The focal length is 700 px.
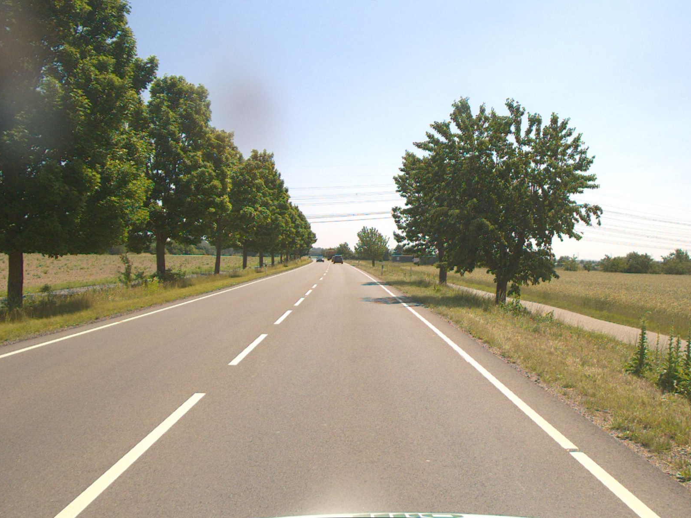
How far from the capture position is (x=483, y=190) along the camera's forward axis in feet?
82.9

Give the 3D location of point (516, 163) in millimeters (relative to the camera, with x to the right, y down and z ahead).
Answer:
(6277, -3345, 25327)

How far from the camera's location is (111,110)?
1865cm

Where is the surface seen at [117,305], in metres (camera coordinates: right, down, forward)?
(-6.65, 1.29, 20.64)

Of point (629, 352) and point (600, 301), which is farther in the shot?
point (600, 301)

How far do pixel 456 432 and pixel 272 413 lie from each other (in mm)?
1865

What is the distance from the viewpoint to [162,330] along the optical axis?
1409 centimetres

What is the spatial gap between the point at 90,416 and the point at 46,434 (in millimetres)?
719

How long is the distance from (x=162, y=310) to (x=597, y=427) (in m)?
14.9

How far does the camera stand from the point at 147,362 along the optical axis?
10.0m

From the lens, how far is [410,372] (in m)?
9.30

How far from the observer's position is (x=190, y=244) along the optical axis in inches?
1442

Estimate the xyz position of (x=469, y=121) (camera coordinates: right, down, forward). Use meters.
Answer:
(4.92, -5.21, 27.48)

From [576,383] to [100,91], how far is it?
14.5 metres

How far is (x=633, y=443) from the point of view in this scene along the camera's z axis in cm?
584

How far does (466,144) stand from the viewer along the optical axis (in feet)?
83.0

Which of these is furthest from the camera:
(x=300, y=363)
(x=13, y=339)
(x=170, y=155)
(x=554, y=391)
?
(x=170, y=155)

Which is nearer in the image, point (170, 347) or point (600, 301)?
point (170, 347)

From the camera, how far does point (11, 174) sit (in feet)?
65.0

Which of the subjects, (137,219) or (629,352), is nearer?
(629,352)

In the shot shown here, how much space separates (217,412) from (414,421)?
76.0 inches

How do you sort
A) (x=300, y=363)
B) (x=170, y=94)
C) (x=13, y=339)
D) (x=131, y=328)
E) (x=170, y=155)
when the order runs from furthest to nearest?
(x=170, y=94) → (x=170, y=155) → (x=131, y=328) → (x=13, y=339) → (x=300, y=363)

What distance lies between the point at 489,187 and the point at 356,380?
1791 cm
